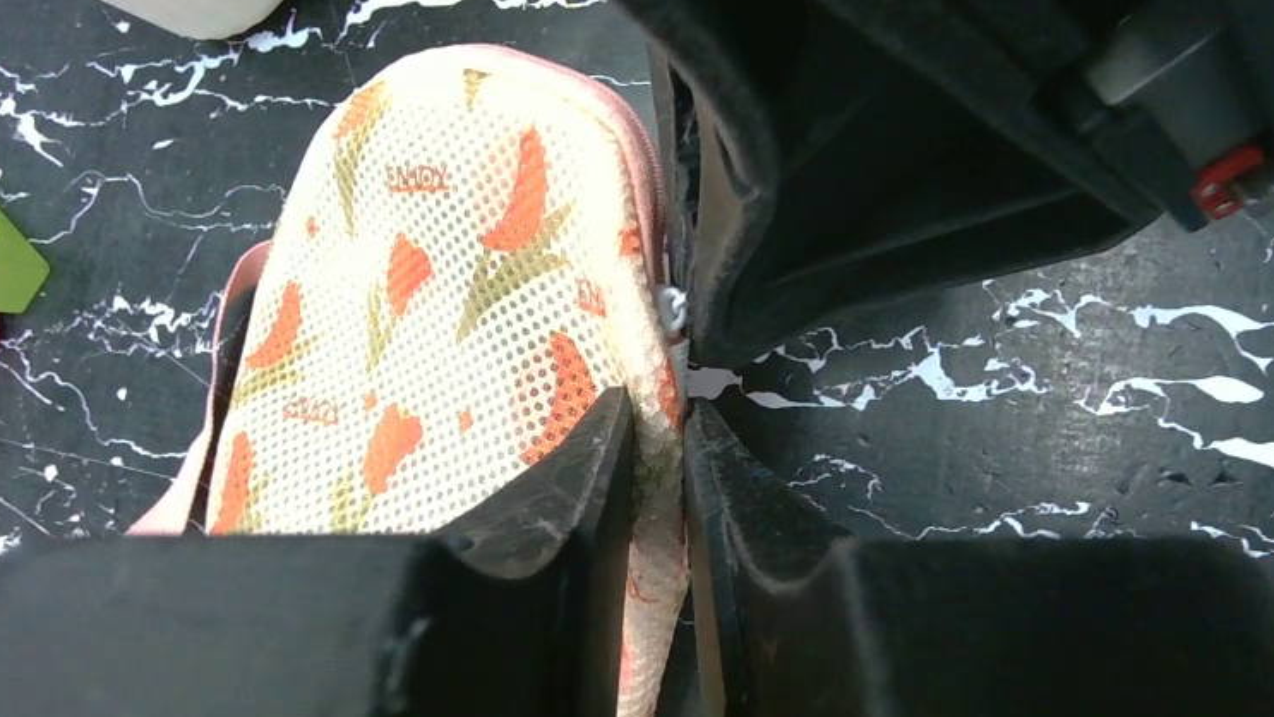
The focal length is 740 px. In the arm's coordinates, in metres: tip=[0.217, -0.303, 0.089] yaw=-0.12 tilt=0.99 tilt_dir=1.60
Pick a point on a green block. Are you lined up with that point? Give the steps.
Green block: at (0, 271)
Spot straight below the gripper: (657, 416)
Error right in the image ≈ -0.296 m
Error up in the image ≈ 0.055 m
Image right, in the arm's axes = (cos(yaw), sin(yaw)) = (cos(-0.12), sin(-0.12)) = (0.993, -0.120)
Image up, in the arm's axes = (-sin(yaw), cos(yaw)) = (0.120, 0.993)
Move = error right × image right + error up × image up = -0.296 × (0.993, -0.120) + 0.055 × (0.120, 0.993) = (-0.287, 0.090) m
Target = tip + move = (0.217, -0.303) + (-0.287, 0.090) = (-0.070, -0.213) m
Distance to move = √((-0.287)² + 0.090²) = 0.301 m
Lined up (within 0.02 m)? 0.301 ≥ 0.02, so no
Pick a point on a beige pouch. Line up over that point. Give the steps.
Beige pouch: at (460, 273)
Spot straight below the gripper: (657, 416)
Error right in the image ≈ -0.046 m
Error up in the image ≈ 0.032 m
Image right, in the arm's axes = (cos(yaw), sin(yaw)) = (cos(-0.12), sin(-0.12)) = (0.993, -0.120)
Image up, in the arm's axes = (-sin(yaw), cos(yaw)) = (0.120, 0.993)
Move = error right × image right + error up × image up = -0.046 × (0.993, -0.120) + 0.032 × (0.120, 0.993) = (-0.042, 0.037) m
Target = tip + move = (0.217, -0.303) + (-0.042, 0.037) = (0.175, -0.266) m
Distance to move = √((-0.042)² + 0.037²) = 0.056 m
Lined up before moving (within 0.02 m)? 0.056 ≥ 0.02, so no
